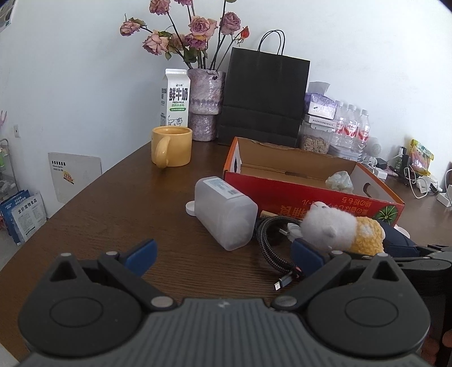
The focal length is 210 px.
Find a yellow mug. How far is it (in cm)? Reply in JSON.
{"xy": [171, 142], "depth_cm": 43.8}
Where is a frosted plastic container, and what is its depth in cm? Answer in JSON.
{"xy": [226, 212], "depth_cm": 23.3}
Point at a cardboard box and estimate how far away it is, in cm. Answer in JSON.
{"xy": [281, 191], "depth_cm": 29.1}
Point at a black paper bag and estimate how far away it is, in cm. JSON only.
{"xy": [264, 85], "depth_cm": 59.8}
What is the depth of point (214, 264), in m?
0.233
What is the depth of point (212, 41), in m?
0.619
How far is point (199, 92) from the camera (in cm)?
60.9
